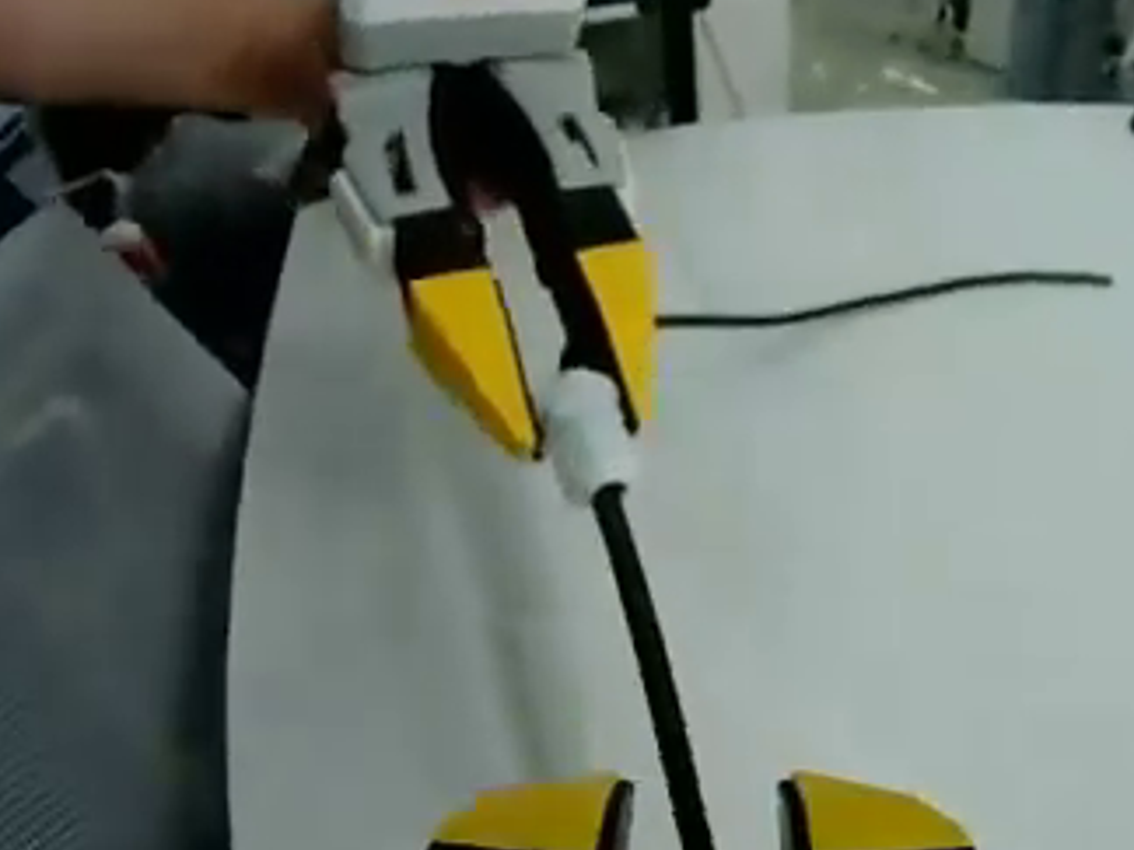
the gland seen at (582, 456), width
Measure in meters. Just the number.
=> 0.020
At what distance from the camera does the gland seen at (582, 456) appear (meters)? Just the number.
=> 0.166
